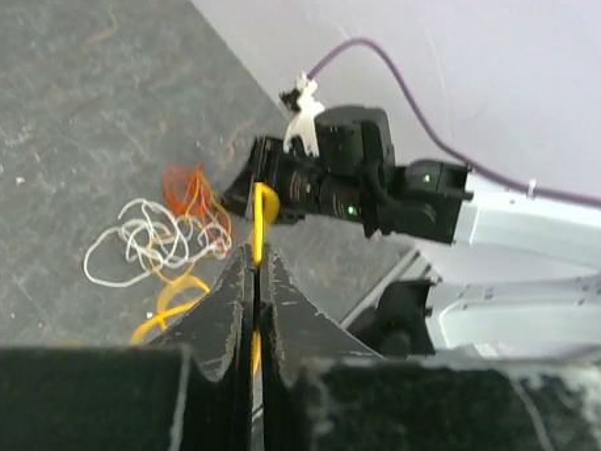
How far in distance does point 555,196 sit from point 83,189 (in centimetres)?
49.3

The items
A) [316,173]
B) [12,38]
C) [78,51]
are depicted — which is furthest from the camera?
[78,51]

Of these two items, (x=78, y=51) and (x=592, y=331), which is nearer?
(x=592, y=331)

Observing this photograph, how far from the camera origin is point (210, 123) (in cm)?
77.8

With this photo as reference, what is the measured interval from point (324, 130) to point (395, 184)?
0.084 meters

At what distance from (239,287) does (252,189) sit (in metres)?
0.474

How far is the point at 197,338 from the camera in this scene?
83mm

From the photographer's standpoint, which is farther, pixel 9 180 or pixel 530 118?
pixel 530 118

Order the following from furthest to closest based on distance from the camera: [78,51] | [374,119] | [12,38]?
1. [78,51]
2. [12,38]
3. [374,119]

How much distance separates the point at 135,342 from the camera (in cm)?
52.3

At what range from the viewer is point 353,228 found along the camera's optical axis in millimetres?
861

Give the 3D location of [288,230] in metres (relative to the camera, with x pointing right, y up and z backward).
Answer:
(-0.019, -0.006, -0.757)

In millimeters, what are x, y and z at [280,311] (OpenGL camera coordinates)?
(-4, -16, -97)

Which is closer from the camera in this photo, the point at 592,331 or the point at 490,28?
the point at 592,331

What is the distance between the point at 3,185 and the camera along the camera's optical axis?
518mm

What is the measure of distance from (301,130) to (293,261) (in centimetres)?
24.1

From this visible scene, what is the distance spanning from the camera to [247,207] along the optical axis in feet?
1.957

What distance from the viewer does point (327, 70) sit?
0.888 metres

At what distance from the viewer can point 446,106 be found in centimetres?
81.1

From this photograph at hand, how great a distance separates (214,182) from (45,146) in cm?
22.9

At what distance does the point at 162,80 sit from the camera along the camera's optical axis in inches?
30.05

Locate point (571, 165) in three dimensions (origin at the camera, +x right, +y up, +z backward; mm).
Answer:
(385, 86, -752)

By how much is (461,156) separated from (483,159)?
3.3cm
